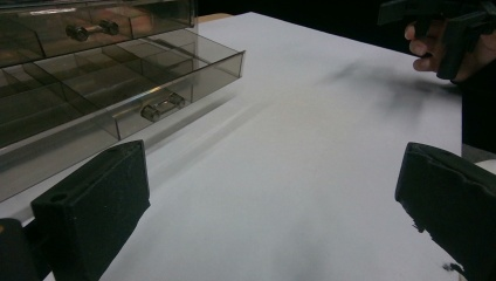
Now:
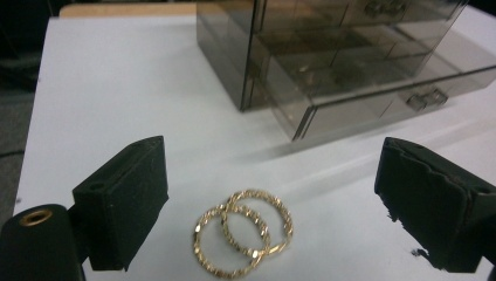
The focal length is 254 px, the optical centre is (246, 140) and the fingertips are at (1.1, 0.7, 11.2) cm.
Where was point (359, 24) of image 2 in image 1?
[75, 48]
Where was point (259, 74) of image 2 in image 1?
out of view
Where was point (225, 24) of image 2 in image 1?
out of view
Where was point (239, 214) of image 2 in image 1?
out of view
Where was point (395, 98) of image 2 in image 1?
[130, 115]
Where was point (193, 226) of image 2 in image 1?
out of view
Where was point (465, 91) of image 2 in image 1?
[223, 84]
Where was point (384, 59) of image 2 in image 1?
[143, 74]
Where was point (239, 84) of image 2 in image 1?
out of view
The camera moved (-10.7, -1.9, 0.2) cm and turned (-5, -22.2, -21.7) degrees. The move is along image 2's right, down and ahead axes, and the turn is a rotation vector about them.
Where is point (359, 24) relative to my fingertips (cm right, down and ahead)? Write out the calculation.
Same point in image 1: (75, 48)
Lens distortion: small
Without the rotation = (75, 48) rotated by (5, 22.2, 21.7) degrees = (230, 2)
Shift in x = 230 - 359 = -129 px
Pixels from centre = 230 - 246 = -16 px
Depth = (focal length × move right - pixels from centre × move ahead) / shift = (254 × (-10.7) - (-16) × 0.2) / (-129) = (-2717.8 - (-3.2)) / (-129) = -2714.6 / (-129) = 21.0 cm
Right of the camera = (x - centre x) × depth / focal length = (359 - 246) × 21.0 / 254 = 9.3 cm
Down from the camera = (y - centre y) × depth / focal length = (24 - 140) × 21.0 / 254 = -9.6 cm
Offset = (right, down, depth) - fingertips = (9.3, -9.6, 21.0) - (1.1, 0.7, 11.2) = (8.2, -10.3, 9.8) cm
Between the fingers? no
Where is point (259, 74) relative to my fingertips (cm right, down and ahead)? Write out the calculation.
Same point in image 1: out of view, so can't triangulate
Depth ≈ 19.3 cm
Right of the camera = (x - centre x) × depth / focal length = (259 - 246) × 19.3 / 254 = 1.0 cm
Down from the camera = (y - centre y) × depth / focal length = (74 - 140) × 19.3 / 254 = -5.0 cm
Offset = (right, down, depth) - fingertips = (1.0, -5.0, 19.3) - (1.1, 0.7, 11.2) = (-0.1, -5.7, 8.1) cm
Between the fingers? no
